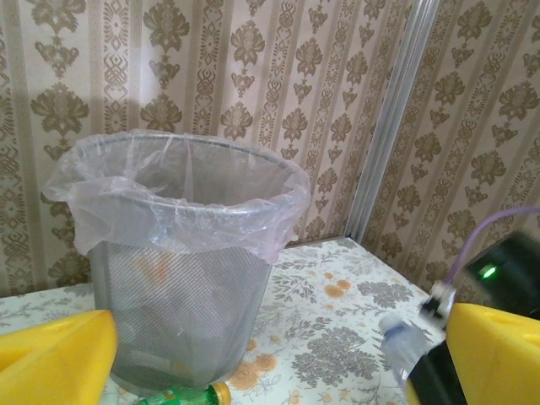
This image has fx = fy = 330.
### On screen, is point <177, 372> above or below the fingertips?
Below.

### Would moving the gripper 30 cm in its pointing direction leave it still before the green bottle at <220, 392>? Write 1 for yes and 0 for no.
0

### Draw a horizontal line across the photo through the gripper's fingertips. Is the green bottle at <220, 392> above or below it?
Below.

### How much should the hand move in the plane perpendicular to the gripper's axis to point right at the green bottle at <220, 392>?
Left: 6.4 cm, then down: 29.5 cm.

